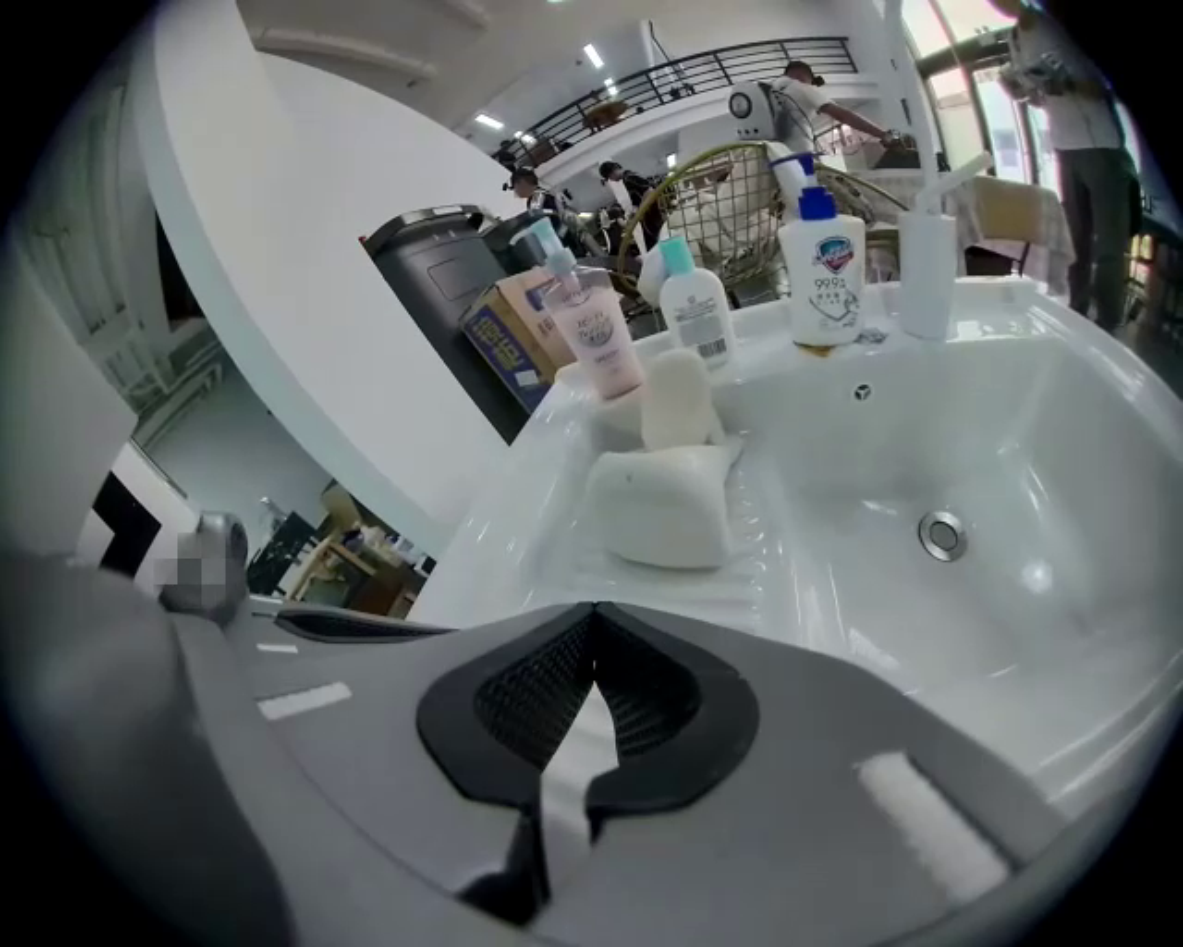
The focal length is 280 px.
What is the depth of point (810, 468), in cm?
20.0
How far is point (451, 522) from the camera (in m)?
0.47
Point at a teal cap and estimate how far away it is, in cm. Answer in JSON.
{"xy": [675, 256], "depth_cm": 21.0}
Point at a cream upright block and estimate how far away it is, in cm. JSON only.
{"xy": [677, 400], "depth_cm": 22.0}
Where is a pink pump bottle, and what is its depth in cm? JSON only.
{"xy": [603, 335], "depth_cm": 27.2}
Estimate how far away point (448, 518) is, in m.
0.47
